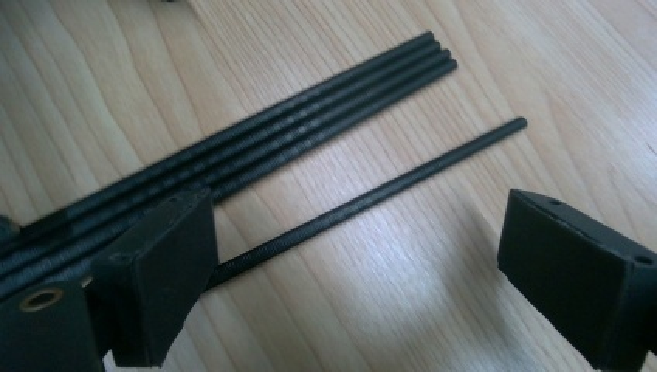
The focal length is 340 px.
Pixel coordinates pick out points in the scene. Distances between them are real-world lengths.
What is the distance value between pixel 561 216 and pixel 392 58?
0.246 ft

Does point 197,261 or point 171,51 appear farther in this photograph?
point 171,51

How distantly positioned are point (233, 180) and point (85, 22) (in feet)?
0.277

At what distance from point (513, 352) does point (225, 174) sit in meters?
0.098

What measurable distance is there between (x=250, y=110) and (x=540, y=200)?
0.088 meters

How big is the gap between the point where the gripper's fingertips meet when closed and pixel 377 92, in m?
0.041

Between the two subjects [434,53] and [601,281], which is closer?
[601,281]

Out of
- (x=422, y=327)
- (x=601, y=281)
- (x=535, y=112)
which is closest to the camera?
(x=601, y=281)

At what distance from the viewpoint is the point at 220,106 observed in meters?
0.113

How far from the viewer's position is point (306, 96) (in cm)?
11.2

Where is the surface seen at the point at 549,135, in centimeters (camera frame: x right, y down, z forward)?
(7.7, -1.8, 11.6)

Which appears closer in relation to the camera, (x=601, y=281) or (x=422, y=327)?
(x=601, y=281)

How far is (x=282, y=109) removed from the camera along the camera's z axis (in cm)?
11.0

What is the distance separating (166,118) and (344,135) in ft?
0.194

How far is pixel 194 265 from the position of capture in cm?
7.6

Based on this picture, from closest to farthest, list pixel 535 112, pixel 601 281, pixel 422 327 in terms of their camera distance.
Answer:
pixel 601 281 < pixel 422 327 < pixel 535 112

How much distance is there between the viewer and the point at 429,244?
0.335 feet

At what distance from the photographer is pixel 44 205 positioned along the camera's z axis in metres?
0.100

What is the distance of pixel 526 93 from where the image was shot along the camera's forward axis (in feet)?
0.395

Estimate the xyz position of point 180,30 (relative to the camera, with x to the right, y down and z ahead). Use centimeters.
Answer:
(-5.3, -5.7, 12.2)

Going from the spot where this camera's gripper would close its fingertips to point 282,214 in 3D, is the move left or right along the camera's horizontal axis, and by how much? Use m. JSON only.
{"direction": "left", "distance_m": 0.023}

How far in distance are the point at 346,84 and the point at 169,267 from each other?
0.079 meters

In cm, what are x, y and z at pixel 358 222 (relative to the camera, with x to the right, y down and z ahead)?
(1.0, 1.1, 10.3)

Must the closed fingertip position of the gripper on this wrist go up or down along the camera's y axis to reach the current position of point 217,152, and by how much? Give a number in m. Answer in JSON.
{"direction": "up", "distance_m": 0.019}

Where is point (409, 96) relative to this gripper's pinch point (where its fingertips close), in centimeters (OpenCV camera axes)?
(2.0, -4.0, 0.5)

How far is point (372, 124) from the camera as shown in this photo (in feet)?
0.372

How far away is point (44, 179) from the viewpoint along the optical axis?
0.103 metres
